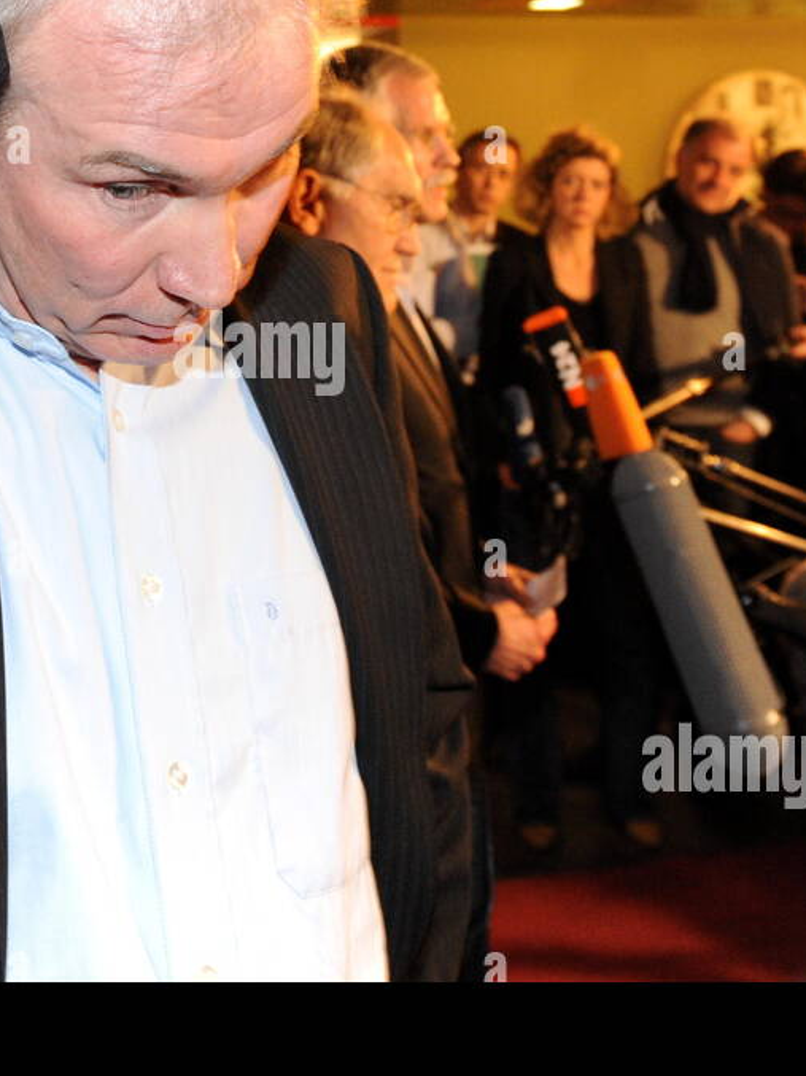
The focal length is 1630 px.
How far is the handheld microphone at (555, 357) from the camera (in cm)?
259.6
